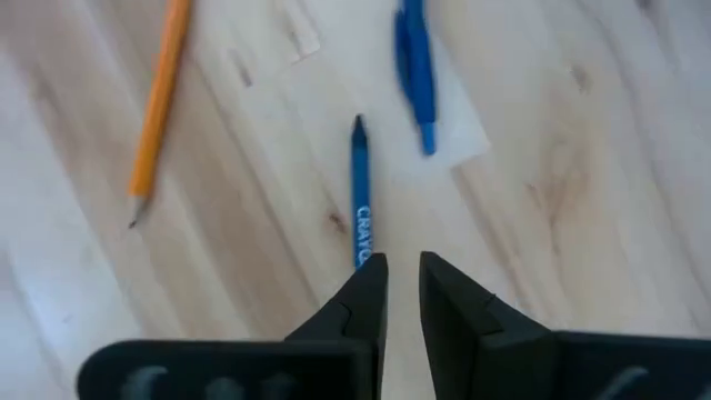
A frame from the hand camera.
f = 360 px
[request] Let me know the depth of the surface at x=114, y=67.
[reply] 15.8 centimetres
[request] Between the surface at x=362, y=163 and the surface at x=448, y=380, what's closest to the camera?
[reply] the surface at x=448, y=380
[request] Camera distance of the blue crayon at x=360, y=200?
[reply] 15.0 centimetres
